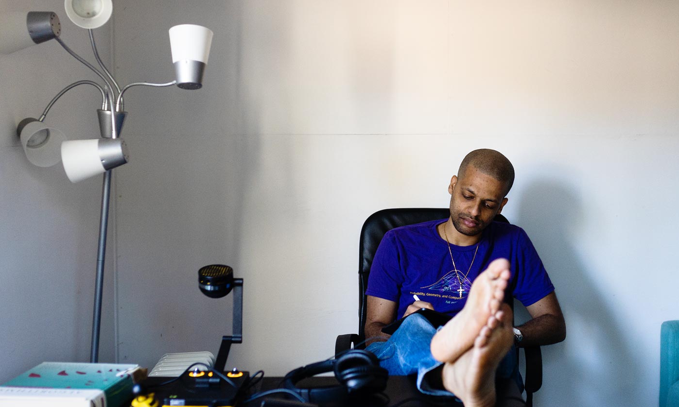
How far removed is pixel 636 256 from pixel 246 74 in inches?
63.9

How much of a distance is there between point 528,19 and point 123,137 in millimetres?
1567

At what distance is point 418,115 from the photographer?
2.59 m

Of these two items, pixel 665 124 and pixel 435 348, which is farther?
pixel 665 124

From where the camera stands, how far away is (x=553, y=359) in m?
2.63

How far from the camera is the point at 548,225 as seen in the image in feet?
8.51

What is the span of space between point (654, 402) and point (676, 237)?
66 centimetres

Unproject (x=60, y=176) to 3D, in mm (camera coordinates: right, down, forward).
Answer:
(-849, -81, 2212)

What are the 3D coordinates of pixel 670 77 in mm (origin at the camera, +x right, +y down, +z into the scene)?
(1236, -472, 2542)

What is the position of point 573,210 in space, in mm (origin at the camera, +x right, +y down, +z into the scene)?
(885, 24, 2586)

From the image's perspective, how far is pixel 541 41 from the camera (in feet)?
8.41

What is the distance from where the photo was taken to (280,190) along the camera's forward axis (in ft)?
8.70

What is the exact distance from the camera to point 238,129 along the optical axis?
8.67 ft

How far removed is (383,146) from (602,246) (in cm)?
91

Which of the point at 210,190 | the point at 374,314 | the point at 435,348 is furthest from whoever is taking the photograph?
the point at 210,190

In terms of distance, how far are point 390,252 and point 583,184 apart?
0.84 meters

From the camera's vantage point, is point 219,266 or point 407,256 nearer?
point 219,266

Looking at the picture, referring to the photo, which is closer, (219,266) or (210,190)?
(219,266)

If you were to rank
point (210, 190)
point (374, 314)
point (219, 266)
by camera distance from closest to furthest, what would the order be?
point (219, 266) → point (374, 314) → point (210, 190)

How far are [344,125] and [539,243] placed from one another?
86 cm

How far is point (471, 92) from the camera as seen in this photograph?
2579mm

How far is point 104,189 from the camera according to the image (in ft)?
6.78

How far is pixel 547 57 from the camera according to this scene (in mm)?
2564
